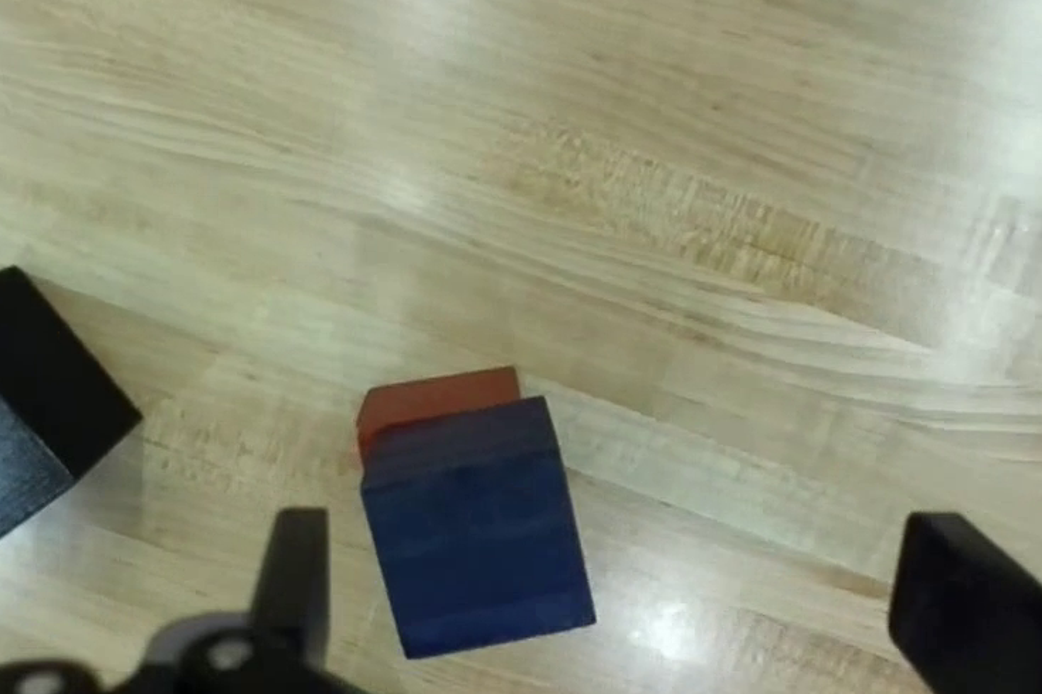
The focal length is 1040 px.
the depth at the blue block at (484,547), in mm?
Somewhere near 258 mm.
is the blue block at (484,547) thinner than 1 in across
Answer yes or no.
no
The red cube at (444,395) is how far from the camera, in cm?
I'd estimate 33.2 cm.
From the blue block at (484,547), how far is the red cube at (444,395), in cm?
Straight line: 8.5 cm.
